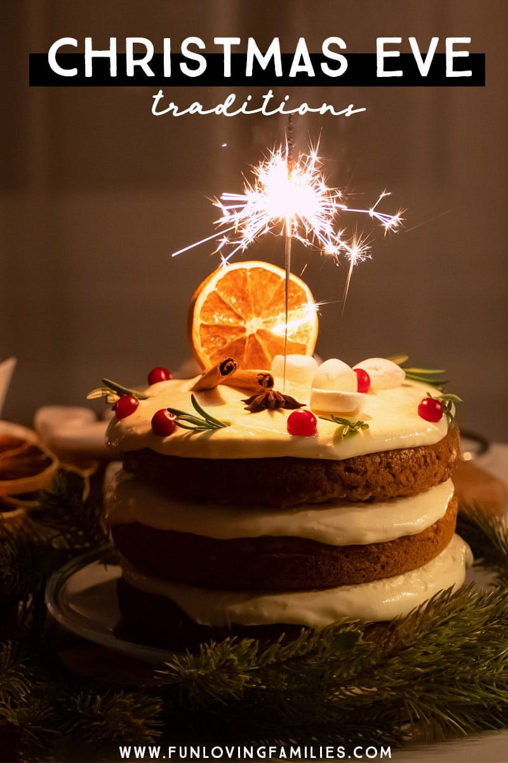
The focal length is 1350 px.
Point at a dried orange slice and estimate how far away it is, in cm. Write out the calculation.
Location: (251, 316)
Endpoints: (189, 319), (315, 313)
Span in the image = √((315 - 189)² + (319 - 313)²) = 126 px
Real span ≈ 6.8 cm
Distance = focal length × real span / span in the image = 1350 × 6.8 / 126 = 72.9 cm
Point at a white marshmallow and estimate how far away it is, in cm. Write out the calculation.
Location: (336, 401)
Endpoints: (310, 400), (364, 403)
Span in the image = √((364 - 310)² + (403 - 400)²) = 54 px
Real span ≈ 2.6 cm
Distance = focal length × real span / span in the image = 1350 × 2.6 / 54 = 65.0 cm
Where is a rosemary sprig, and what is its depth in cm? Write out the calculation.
Location: (197, 420)
Endpoints: (167, 409), (228, 426)
Span in the image = √((228 - 167)² + (426 - 409)²) = 63 px
Real span ≈ 3.0 cm
Distance = focal length × real span / span in the image = 1350 × 3.0 / 63 = 64.3 cm
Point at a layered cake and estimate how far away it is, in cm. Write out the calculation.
Location: (282, 495)
Endpoints: (108, 516), (449, 474)
Span in the image = √((449 - 108)² + (516 - 474)²) = 344 px
Real span ≈ 16.8 cm
Distance = focal length × real span / span in the image = 1350 × 16.8 / 344 = 65.9 cm
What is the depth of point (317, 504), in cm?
65.2
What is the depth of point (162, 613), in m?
0.676
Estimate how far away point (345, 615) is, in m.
0.654
